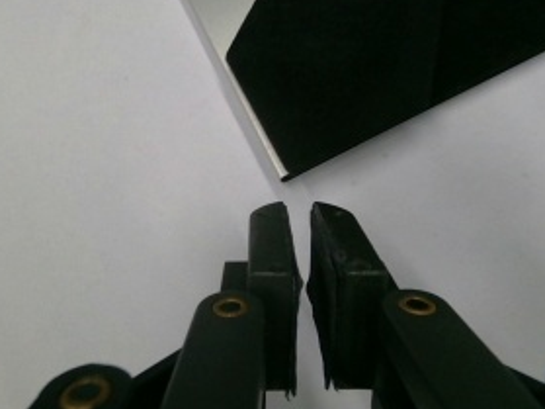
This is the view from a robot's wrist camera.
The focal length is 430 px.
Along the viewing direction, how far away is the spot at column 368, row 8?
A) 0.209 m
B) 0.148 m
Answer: B) 0.148 m
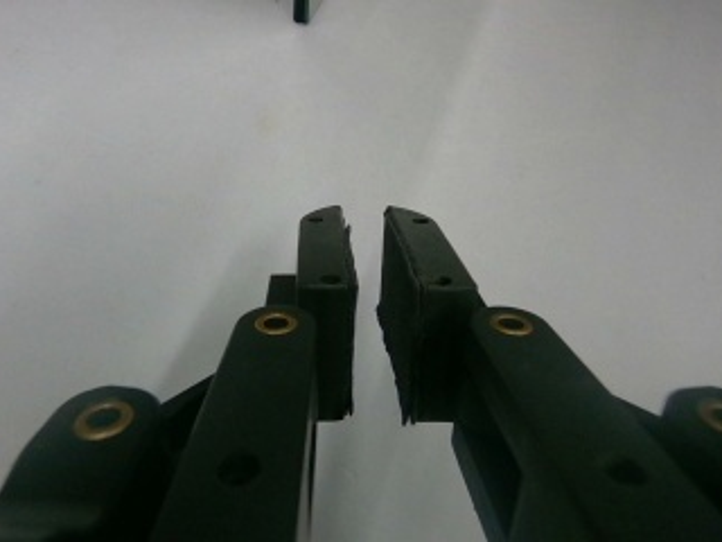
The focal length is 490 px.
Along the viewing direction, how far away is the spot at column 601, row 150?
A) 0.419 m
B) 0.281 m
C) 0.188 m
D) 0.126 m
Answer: C) 0.188 m
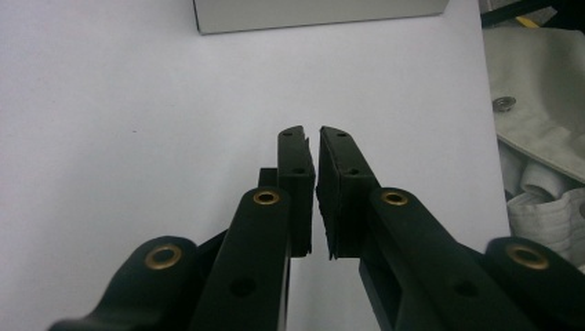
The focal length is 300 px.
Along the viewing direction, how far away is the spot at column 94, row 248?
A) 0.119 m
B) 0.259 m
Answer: A) 0.119 m
